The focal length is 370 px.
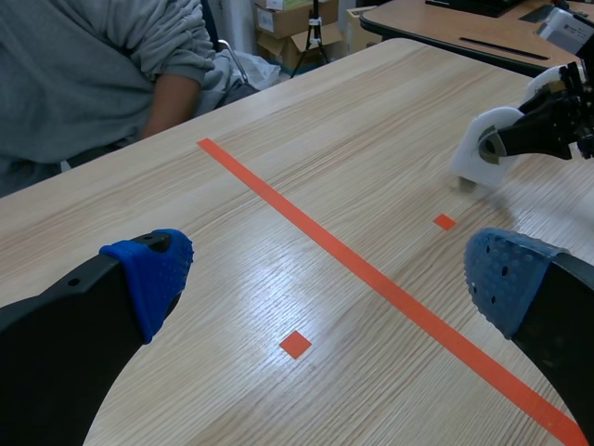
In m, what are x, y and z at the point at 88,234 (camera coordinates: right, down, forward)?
(-0.234, 0.004, 0.403)

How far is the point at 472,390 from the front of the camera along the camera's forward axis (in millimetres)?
280

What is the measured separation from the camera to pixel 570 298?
3.00 inches

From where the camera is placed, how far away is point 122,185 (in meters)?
0.461

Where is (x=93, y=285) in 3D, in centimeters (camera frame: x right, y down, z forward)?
(-4.3, 1.1, 7.7)

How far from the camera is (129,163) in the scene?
1.612 ft

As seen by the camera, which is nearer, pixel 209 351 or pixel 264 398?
pixel 264 398

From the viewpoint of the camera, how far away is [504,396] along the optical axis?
0.907ft

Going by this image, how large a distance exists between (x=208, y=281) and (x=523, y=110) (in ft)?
1.190

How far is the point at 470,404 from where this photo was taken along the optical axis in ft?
0.895

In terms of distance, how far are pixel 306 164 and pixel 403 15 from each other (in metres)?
0.614

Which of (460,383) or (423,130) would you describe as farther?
(423,130)

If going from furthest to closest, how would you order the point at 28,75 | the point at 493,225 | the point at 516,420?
the point at 28,75
the point at 493,225
the point at 516,420

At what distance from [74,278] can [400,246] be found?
13.37 inches

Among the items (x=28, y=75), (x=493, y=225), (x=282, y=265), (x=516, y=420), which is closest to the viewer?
(x=516, y=420)

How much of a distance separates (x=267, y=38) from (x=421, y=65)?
1728mm

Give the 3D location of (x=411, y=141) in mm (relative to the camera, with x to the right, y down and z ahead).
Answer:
(156, -125, 512)

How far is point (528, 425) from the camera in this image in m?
0.262

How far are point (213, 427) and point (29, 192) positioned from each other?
0.385m

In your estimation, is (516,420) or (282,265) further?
(282,265)

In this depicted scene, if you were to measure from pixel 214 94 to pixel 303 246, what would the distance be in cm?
54.4

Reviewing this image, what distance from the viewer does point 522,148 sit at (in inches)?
14.16

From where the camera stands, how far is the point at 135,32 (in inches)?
24.13
